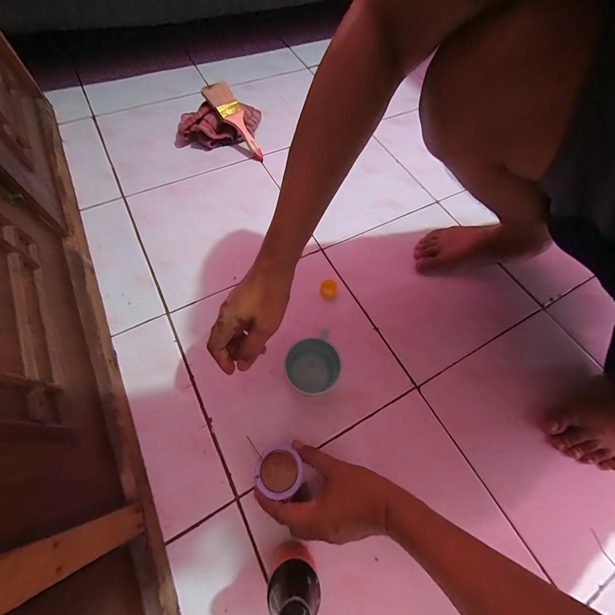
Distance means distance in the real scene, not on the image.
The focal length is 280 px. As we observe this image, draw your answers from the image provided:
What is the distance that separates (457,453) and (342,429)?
0.177 meters

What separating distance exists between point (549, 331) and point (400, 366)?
30.7 centimetres

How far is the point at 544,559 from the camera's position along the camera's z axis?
352 mm

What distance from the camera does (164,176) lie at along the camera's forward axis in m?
0.628

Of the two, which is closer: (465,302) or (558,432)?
(558,432)

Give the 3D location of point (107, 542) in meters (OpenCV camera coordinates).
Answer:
(-0.183, 0.215, 0.257)

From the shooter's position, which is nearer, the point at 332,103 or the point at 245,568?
the point at 332,103

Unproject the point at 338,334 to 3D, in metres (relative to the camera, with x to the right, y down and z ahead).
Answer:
(0.053, 0.046, 0.477)

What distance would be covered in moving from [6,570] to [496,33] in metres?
0.481

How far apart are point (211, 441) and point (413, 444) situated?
29.9 cm

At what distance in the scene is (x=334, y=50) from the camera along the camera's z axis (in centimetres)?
25.7

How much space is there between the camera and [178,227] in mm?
552

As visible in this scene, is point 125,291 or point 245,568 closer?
point 245,568

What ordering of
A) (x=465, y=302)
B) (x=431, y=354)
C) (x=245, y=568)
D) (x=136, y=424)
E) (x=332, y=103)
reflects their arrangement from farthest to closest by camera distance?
(x=465, y=302)
(x=431, y=354)
(x=136, y=424)
(x=245, y=568)
(x=332, y=103)

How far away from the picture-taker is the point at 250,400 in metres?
0.418

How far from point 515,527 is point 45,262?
2.446ft

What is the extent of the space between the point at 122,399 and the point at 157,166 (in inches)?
20.70

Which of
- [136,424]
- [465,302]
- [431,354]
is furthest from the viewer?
[465,302]

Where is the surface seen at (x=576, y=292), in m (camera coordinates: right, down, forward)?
(0.520, -0.028, 0.543)

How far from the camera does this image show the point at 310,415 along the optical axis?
1.365 feet

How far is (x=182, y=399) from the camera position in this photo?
413 millimetres

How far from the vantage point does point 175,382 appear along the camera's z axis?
42.6 cm

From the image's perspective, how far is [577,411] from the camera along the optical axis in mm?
425
